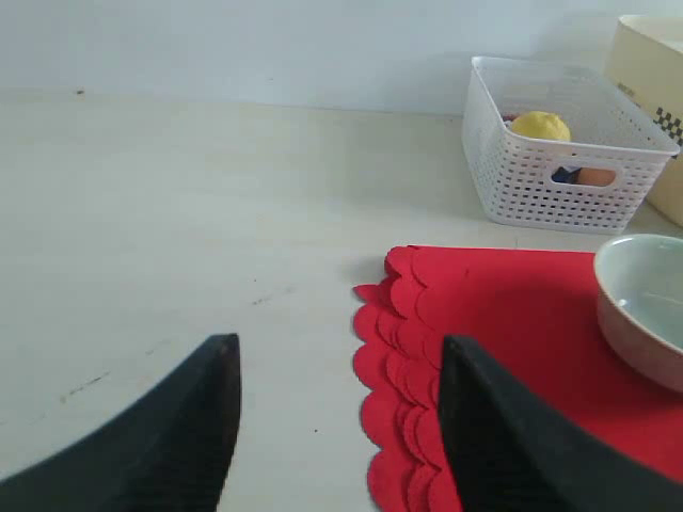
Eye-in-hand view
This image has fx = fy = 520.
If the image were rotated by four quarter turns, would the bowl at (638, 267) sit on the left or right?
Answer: right
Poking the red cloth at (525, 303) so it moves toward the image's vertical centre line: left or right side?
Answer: right
